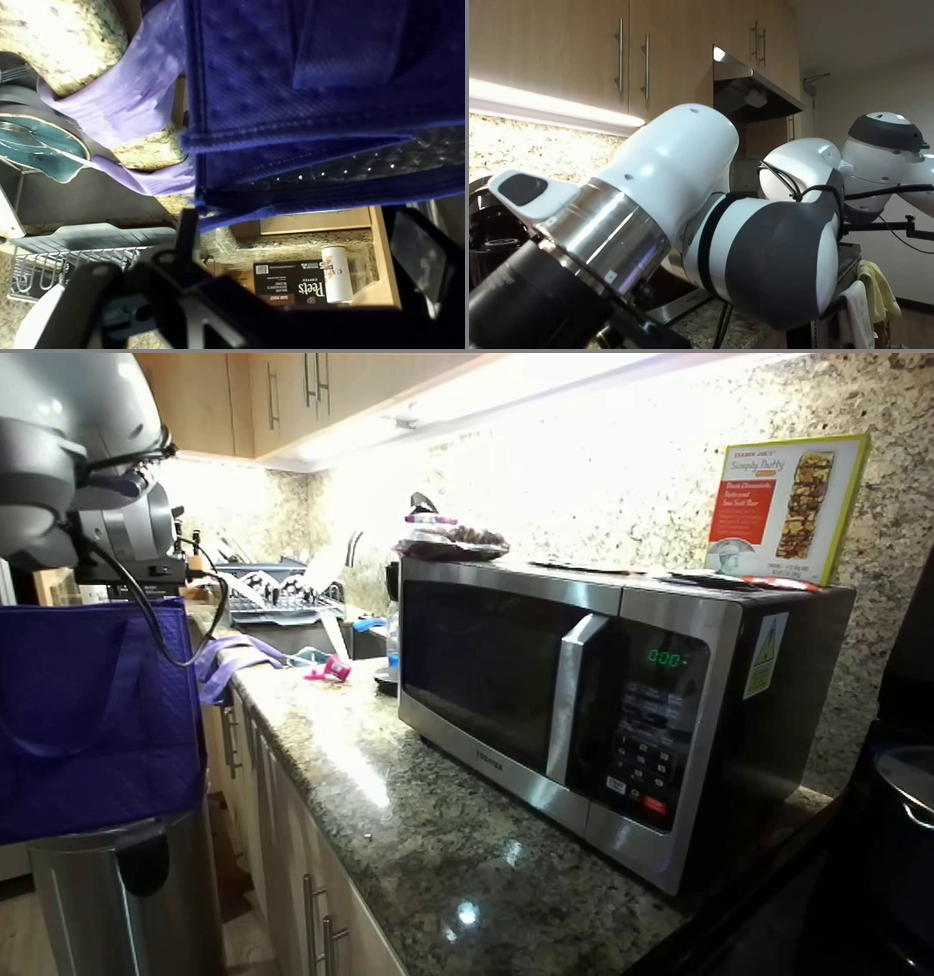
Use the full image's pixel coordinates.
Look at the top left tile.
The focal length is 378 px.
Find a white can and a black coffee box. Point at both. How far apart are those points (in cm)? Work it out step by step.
White can: at (335, 273), depth ≈ 105.0 cm
Black coffee box: at (291, 284), depth ≈ 118.2 cm
Offset across the image ≈ 12.1 cm
Depth offset = 118.2 - 105.0 = 13.2 cm
Distance = sqrt(offset across the image^2 + depth offset^2) = sqrt(12.1^2 + 13.2^2) = 17.9 cm
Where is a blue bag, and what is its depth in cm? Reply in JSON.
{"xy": [247, 82], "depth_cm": 15.4}
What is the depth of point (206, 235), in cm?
91.3
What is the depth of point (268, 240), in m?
1.059
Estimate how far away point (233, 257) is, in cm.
114.7
